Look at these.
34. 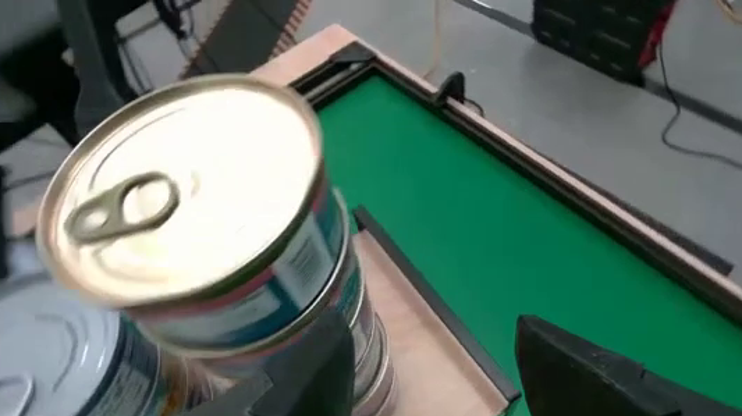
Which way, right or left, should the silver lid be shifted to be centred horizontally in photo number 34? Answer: Right
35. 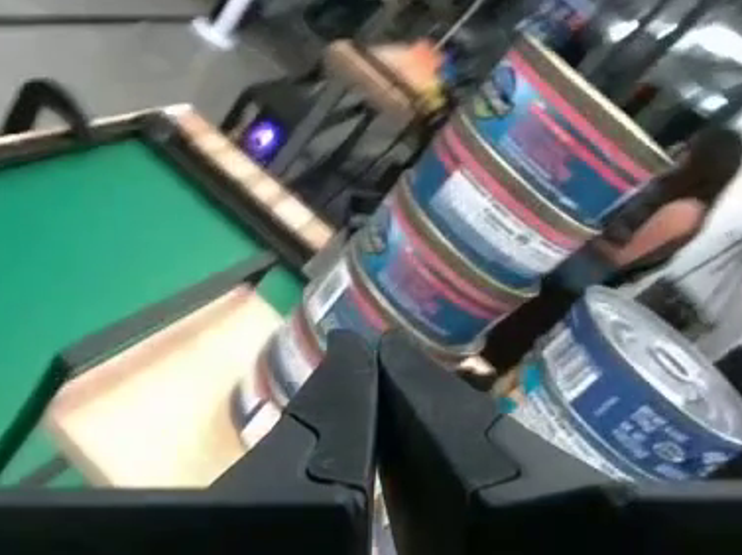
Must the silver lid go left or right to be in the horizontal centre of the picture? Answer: Left
